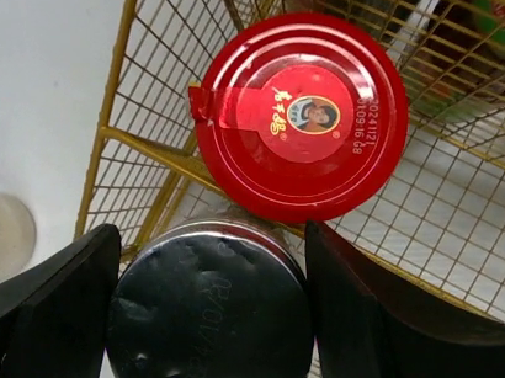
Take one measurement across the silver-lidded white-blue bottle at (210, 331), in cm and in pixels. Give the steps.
Actual size ≈ 5.3 cm
Opposite edges: (106, 331), (312, 331)
Size in the image = 312 - 106 = 206 px
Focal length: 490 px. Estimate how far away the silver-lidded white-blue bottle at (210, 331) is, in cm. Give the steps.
Distance from the camera = focal length * actual size / size in the image = 490 * 5.3 / 206 = 12.6 cm
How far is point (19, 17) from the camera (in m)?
0.361
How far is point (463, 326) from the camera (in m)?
0.070
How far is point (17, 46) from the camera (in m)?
0.360
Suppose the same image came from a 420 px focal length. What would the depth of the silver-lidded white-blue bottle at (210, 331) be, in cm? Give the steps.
Distance from the camera = focal length * actual size / size in the image = 420 * 5.3 / 206 = 10.8 cm
